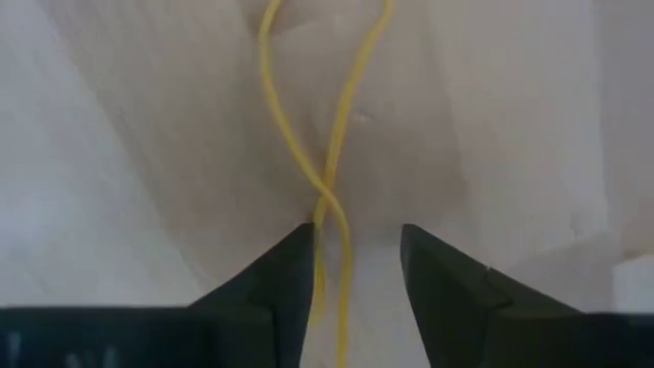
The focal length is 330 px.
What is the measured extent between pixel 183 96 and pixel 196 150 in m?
0.02

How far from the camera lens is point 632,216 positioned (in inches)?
4.61

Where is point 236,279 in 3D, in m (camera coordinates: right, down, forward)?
(-0.018, 0.019, 0.066)

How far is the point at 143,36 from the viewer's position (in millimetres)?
87

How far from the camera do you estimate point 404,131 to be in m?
0.10

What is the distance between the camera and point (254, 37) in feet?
0.29

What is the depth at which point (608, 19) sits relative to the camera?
95 mm

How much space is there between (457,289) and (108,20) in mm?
107

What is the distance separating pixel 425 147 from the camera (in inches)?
4.05

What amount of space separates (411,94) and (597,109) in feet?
0.20

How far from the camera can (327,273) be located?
11.4cm

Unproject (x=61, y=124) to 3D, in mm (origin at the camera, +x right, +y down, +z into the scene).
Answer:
(-75, -17, 93)

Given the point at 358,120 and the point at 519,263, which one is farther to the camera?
the point at 519,263

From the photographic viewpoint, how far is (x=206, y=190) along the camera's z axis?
10.2cm

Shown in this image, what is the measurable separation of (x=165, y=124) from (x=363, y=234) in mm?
70
